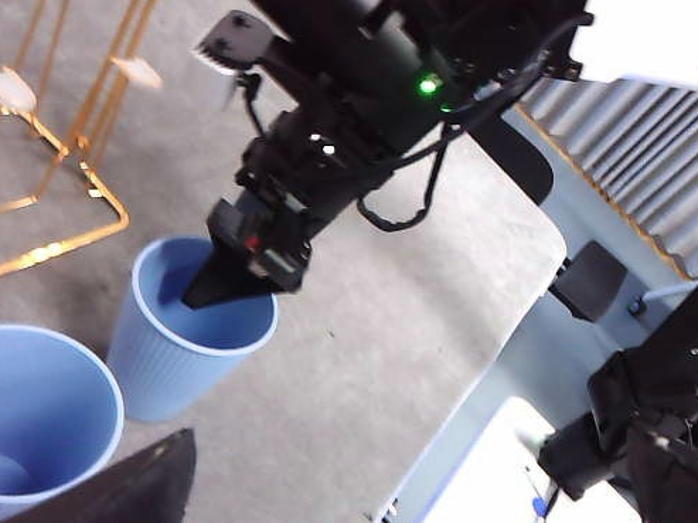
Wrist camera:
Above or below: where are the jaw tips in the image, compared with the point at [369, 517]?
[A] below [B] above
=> [B] above
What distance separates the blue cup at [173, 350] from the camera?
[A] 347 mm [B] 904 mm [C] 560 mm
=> [A] 347 mm
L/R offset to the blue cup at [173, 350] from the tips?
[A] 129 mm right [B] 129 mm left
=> [B] 129 mm left
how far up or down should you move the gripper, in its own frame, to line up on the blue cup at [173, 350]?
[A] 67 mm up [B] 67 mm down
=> [B] 67 mm down
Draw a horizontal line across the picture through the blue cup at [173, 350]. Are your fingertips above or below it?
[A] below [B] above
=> [A] below
